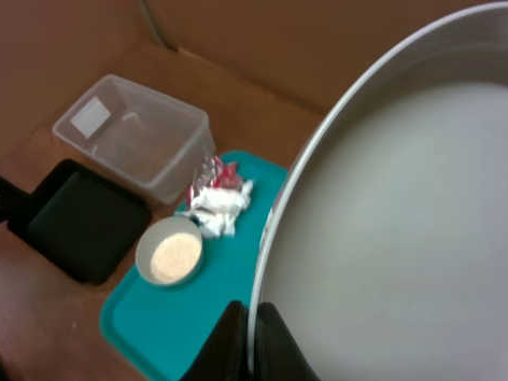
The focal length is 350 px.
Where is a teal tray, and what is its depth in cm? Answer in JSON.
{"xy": [158, 321], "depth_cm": 57.7}
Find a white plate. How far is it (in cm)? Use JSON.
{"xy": [428, 262], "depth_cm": 13.7}
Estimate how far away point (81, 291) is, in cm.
63.9
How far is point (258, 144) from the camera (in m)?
0.726
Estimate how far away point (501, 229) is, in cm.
14.5
